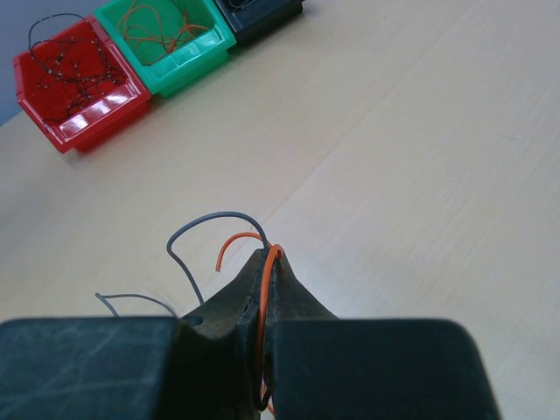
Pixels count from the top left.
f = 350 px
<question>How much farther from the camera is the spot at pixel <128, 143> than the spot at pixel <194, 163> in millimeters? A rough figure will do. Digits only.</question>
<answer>55</answer>
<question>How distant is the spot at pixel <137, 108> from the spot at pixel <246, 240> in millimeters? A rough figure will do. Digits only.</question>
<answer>255</answer>
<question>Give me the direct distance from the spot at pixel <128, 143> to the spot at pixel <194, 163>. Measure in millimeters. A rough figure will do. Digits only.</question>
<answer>112</answer>
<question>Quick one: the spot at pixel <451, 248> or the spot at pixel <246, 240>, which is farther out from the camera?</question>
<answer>spot at pixel <246, 240></answer>
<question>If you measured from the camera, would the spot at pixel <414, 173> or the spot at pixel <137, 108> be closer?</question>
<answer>spot at pixel <414, 173></answer>
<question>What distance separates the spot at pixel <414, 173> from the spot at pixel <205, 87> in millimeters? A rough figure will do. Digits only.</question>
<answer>284</answer>
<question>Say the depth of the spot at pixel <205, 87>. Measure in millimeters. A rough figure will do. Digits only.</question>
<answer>426</answer>
